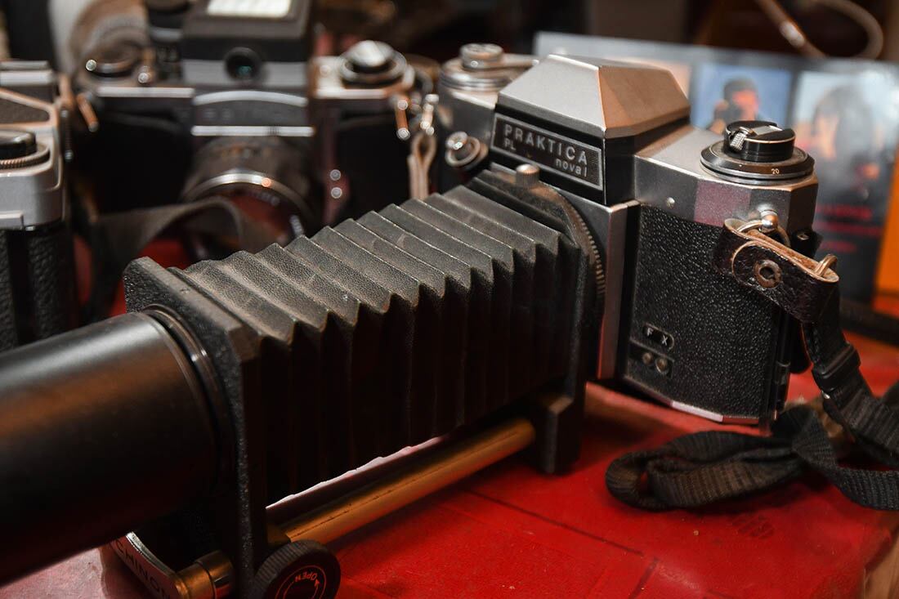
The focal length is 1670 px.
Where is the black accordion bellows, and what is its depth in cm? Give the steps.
Pixel: (398, 327)
Edges: (258, 373), (582, 261)
Size in pixels = sqrt((582 - 258)^2 + (373 - 261)^2) = 343 px
Physical size: about 9.9 cm
Distance from the camera = focal length * physical size / size in pixels = 1670 * 9.9 / 343 = 48.2 cm
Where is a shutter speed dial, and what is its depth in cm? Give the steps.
Pixel: (757, 154)
Edges: (702, 150), (811, 158)
Size in pixels = sqrt((811 - 702)^2 + (158 - 150)^2) = 109 px
Physical size: about 3.2 cm
Distance from the camera = focal length * physical size / size in pixels = 1670 * 3.2 / 109 = 49.0 cm
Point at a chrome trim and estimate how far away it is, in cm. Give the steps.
Pixel: (252, 131)
Edges: (190, 131), (315, 131)
Size in pixels = 315 - 190 = 125 px
Physical size: about 4.7 cm
Distance from the camera = focal length * physical size / size in pixels = 1670 * 4.7 / 125 = 62.8 cm
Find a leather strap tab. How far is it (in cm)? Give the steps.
Pixel: (775, 270)
Edges: (718, 239), (827, 301)
Size in pixels = sqrt((827 - 718)^2 + (301 - 239)^2) = 125 px
Physical size: about 3.6 cm
Distance from the camera = focal length * physical size / size in pixels = 1670 * 3.6 / 125 = 48.1 cm
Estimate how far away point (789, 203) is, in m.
0.479
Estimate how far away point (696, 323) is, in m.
0.505
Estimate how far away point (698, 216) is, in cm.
49.0
